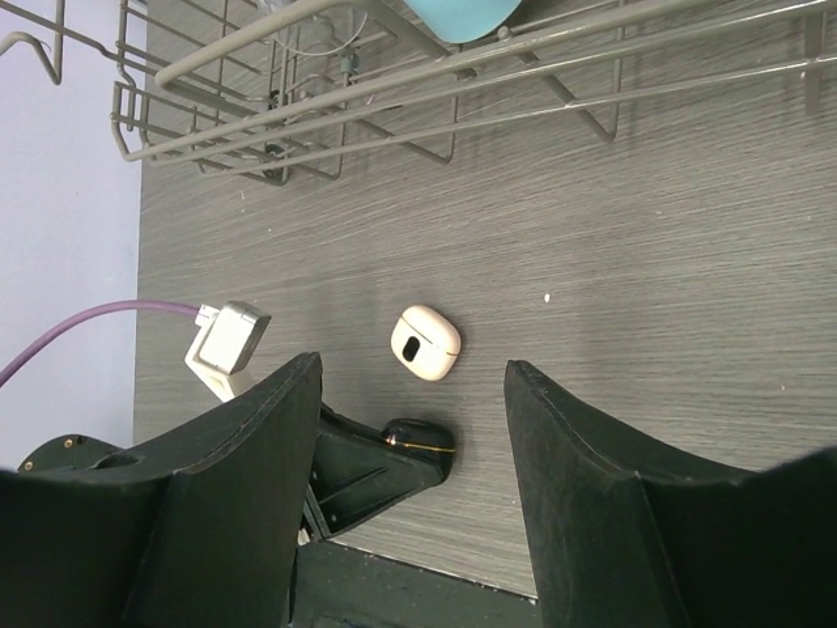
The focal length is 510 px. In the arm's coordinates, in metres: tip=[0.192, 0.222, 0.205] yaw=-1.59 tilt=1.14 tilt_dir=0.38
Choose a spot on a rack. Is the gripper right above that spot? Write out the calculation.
Rack: pixel (318, 98)
Going straight down, the gripper lands at: (624, 375)
Error right in the picture ~ -0.081 m
Error up in the picture ~ 0.126 m
Picture right, in the arm's axes = (cos(yaw), sin(yaw)) = (cos(-1.59), sin(-1.59)) = (-0.019, -1.000)
Picture up, in the arm's axes = (-sin(yaw), cos(yaw)) = (1.000, -0.019)
Move = error right * picture right + error up * picture up = -0.081 * (-0.019, -1.000) + 0.126 * (1.000, -0.019) = (0.128, 0.079) m
New position = tip + move = (0.192, 0.222) + (0.128, 0.079) = (0.320, 0.301) m
Length of the move = sqrt(0.128**2 + 0.079**2) = 0.150 m
Lined up (within 0.02 m)? 0.150 >= 0.02, so no
